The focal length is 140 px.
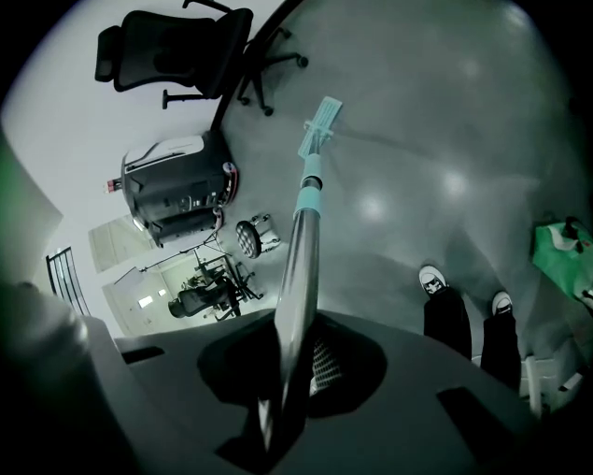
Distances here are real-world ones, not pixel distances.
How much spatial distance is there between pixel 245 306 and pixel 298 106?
365.8cm

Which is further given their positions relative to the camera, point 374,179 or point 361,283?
point 361,283

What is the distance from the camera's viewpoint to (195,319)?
4.822m

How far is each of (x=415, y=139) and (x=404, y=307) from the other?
835 mm

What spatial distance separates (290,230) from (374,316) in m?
0.845

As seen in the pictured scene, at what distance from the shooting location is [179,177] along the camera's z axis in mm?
945

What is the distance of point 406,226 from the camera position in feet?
1.753

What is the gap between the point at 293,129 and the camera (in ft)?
2.399

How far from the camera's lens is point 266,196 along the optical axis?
110.3 cm

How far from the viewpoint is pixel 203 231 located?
83.38 inches

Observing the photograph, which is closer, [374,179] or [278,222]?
[374,179]

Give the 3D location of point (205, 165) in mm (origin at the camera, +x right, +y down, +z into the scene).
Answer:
(-835, -658, 1085)

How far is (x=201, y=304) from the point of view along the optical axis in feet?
4.543

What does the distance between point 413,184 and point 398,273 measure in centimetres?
43.5

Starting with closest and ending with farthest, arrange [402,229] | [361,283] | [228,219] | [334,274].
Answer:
1. [402,229]
2. [361,283]
3. [334,274]
4. [228,219]

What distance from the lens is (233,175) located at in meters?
1.220

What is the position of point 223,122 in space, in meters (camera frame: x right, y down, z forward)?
(-0.795, -1.257, 1.176)

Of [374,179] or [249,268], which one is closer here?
[374,179]

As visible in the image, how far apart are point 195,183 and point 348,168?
123.4 cm

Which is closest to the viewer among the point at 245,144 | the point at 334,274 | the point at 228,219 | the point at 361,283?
the point at 361,283

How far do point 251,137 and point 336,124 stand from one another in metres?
0.747

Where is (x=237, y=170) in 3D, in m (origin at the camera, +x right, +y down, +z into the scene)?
(-0.587, -0.666, 1.267)

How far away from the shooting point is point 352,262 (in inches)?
31.07
